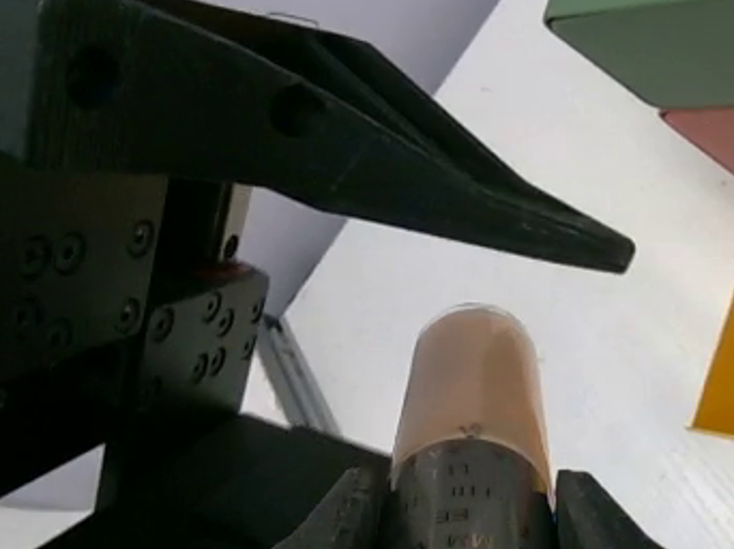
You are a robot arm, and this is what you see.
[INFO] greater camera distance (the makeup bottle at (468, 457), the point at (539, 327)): the point at (539, 327)
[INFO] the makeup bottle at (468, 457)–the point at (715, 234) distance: 14.7 inches
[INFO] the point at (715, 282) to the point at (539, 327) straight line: 4.9 inches
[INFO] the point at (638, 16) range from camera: 10.2 inches
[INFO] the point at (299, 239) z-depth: 31.6 inches
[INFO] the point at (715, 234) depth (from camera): 17.9 inches
